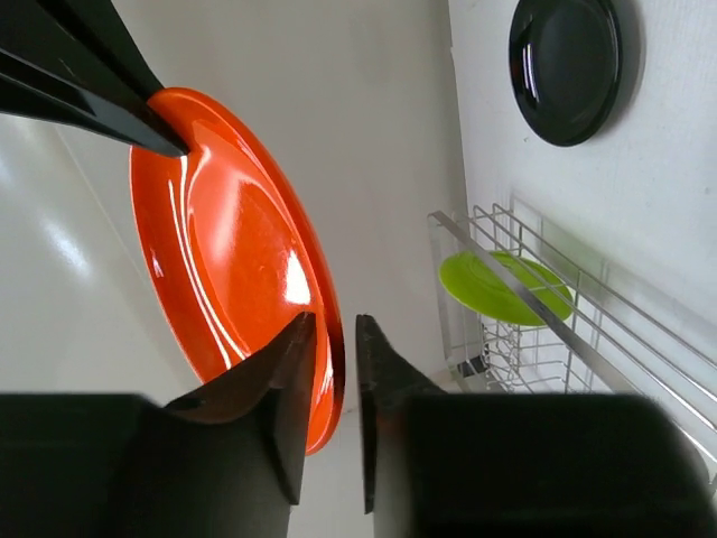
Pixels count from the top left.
Would a person facing the camera need to reach to their left to get the orange plate at 235,257?
No.
If the camera pans steadily, which direction, right or left, makes the orange plate at 235,257 drop out of view soonest?
Right.
Is the left half of the image free of the part of the glossy black round shallow plate at 566,55?
Yes.
